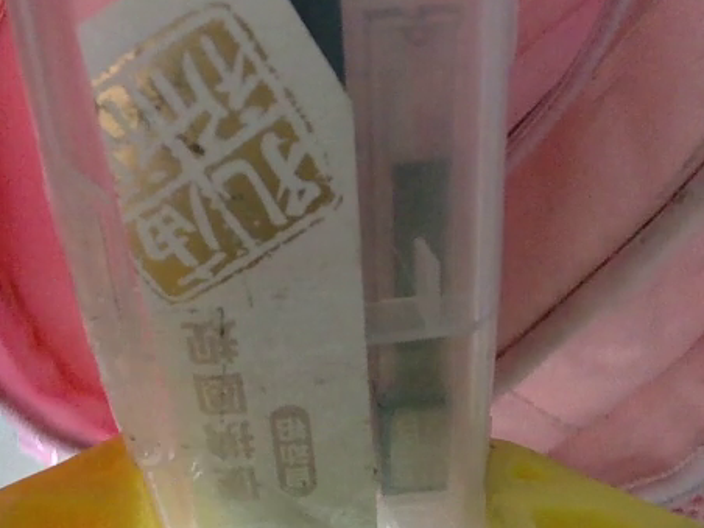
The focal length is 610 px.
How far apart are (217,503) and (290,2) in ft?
0.194

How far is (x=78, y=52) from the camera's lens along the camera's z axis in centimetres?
6.0

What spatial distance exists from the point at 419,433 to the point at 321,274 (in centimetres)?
2.6

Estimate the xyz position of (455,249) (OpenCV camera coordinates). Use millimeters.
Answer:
(12, -2, 74)

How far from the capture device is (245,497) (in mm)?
76

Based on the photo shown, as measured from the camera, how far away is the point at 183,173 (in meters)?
0.064

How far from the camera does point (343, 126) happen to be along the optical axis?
65 millimetres

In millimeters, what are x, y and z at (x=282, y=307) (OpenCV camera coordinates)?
(-8, 5, 70)

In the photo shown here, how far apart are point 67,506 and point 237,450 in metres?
0.021

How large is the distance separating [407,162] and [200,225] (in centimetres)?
2.4

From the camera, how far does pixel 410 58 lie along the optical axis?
6.4cm

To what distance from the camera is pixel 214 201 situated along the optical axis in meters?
0.065

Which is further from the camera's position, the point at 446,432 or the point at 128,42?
the point at 446,432

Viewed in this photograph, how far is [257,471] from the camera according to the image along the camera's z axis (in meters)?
0.075

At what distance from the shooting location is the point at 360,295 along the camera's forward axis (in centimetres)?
7.2

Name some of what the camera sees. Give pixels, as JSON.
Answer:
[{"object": "clear rectangular plastic box", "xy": [287, 270]}]
